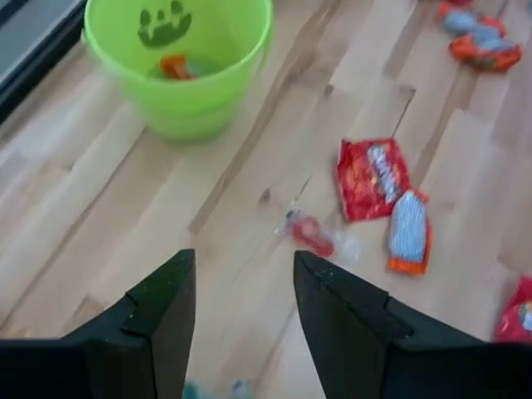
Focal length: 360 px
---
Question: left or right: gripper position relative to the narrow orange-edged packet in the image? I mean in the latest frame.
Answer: Left

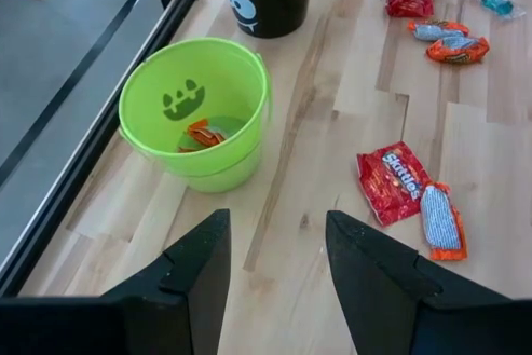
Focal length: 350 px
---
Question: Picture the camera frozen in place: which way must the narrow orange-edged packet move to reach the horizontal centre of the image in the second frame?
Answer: Left

